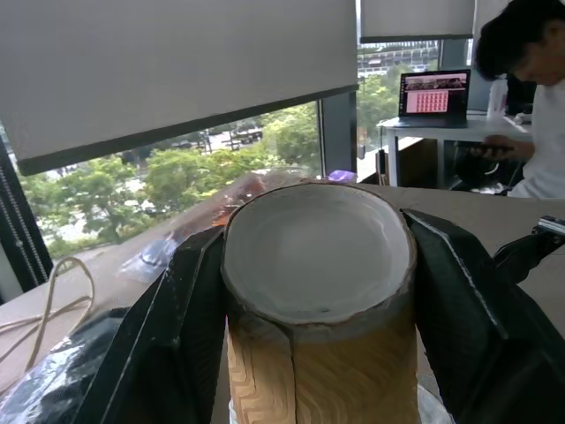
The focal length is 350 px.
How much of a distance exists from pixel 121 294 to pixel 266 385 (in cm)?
37.9

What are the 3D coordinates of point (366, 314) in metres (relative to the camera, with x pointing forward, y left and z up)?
(0.072, -0.017, -0.021)

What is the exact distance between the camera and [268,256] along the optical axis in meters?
0.09

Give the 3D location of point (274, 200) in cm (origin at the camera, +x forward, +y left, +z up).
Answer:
(10.2, 0.3, 0.4)

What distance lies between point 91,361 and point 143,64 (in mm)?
624

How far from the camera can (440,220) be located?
8.7 centimetres

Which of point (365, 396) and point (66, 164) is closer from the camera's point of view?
point (365, 396)

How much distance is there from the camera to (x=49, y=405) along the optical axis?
22.2 cm

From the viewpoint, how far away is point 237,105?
0.89m

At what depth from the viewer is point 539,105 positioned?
3.375 feet

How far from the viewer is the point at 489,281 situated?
63 millimetres

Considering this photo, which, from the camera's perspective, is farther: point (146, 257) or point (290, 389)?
point (146, 257)

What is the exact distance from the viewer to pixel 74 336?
0.27m

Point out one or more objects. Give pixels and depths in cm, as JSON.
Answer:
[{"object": "person", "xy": [549, 124], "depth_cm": 98.3}]

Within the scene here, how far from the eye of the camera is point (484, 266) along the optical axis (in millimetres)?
65

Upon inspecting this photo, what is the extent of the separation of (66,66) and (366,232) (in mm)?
696

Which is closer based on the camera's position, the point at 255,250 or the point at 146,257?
the point at 255,250
